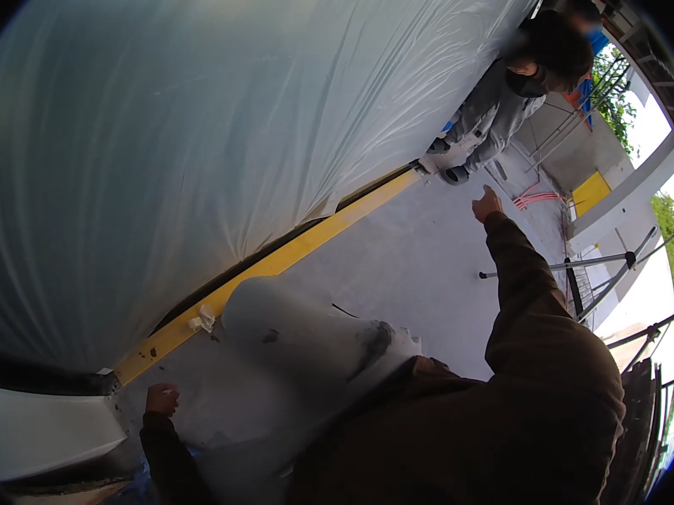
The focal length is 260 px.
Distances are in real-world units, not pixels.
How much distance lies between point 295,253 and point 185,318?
0.423 meters

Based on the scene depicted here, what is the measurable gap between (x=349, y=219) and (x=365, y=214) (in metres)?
0.081

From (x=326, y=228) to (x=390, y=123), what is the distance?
0.459 m

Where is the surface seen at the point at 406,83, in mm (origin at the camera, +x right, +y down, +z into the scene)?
(177, -426, 531)

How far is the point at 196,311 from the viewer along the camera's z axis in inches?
25.79

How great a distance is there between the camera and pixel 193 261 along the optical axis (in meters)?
0.513

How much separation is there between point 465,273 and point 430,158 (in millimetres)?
784

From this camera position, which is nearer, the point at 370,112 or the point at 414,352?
the point at 414,352

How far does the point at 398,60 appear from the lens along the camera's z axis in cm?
42.7

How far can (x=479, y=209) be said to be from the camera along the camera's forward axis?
0.519 m

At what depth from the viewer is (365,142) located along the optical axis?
0.691m

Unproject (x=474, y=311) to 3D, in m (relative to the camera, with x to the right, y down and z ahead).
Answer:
(0.626, 0.260, 1.034)

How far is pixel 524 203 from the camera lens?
2.076 meters

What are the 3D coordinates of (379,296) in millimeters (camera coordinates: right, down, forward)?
(150, 157, 903)

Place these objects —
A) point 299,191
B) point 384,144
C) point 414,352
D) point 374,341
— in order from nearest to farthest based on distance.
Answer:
point 374,341 < point 414,352 < point 299,191 < point 384,144

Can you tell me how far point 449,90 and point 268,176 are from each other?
2.482 feet

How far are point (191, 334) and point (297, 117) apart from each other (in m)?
0.631

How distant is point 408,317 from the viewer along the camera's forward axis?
35.29 inches

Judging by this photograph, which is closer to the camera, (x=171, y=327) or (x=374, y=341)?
(x=374, y=341)

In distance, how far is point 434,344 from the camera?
882mm

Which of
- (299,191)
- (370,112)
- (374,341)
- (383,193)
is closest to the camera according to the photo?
(374,341)

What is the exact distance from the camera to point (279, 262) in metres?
0.844
